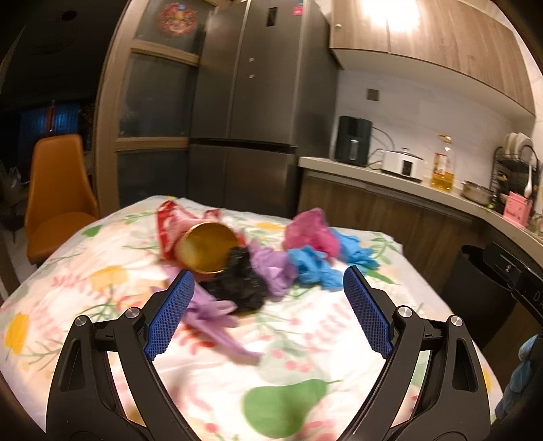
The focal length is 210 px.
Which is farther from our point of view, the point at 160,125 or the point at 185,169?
the point at 185,169

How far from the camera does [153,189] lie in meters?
1.149

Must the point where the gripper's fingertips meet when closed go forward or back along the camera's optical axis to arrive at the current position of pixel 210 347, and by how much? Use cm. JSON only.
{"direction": "forward", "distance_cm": 3.8}

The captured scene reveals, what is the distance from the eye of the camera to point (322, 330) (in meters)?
0.211

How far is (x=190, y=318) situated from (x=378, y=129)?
1.498 metres

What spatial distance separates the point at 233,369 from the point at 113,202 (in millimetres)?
1140

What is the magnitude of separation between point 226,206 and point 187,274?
1052 millimetres

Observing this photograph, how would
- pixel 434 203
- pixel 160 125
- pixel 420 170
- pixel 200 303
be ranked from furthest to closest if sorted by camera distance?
1. pixel 160 125
2. pixel 420 170
3. pixel 434 203
4. pixel 200 303

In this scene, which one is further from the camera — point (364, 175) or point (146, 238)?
point (364, 175)

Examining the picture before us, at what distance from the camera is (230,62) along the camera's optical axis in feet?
2.941

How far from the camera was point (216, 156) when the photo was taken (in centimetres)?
109.5

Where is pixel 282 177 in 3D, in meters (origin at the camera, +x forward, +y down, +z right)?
(0.927, -0.175, 0.061)

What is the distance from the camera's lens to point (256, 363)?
16.4 cm

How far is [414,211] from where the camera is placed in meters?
0.765

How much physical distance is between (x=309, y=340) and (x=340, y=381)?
63mm

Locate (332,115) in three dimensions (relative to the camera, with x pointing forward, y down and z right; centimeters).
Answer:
(127.9, -70.5, 44.0)

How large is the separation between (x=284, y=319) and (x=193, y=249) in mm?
138

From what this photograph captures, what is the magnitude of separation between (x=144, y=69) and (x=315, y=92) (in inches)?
39.16

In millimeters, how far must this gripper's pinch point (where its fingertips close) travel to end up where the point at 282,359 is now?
118

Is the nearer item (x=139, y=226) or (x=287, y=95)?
(x=139, y=226)

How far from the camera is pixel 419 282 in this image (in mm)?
322

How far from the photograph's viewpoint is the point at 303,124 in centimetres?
93.0

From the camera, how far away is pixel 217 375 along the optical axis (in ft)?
0.466

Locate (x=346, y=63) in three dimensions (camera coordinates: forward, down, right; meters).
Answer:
(1.078, -1.066, 0.539)

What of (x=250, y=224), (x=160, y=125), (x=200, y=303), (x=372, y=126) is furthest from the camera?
(x=372, y=126)

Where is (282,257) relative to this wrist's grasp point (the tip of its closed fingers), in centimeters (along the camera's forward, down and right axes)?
(13.8, 2.0, 1.7)

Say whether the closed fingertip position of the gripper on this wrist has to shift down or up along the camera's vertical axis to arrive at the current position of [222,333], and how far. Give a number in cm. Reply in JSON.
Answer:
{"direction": "down", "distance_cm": 8.3}
